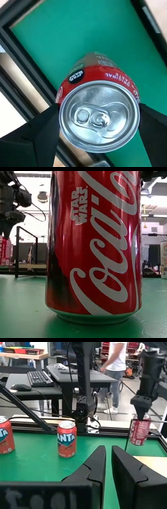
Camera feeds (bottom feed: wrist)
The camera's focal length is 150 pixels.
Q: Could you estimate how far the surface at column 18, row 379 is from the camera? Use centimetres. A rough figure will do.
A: 118 centimetres
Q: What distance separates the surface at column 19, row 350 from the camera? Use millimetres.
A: 2393 millimetres
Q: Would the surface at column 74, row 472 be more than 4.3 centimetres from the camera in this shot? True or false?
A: true
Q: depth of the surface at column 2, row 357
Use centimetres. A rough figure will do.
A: 247 centimetres
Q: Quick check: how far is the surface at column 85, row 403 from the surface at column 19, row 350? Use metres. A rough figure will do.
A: 2.30 metres
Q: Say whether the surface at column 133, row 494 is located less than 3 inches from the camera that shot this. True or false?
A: true
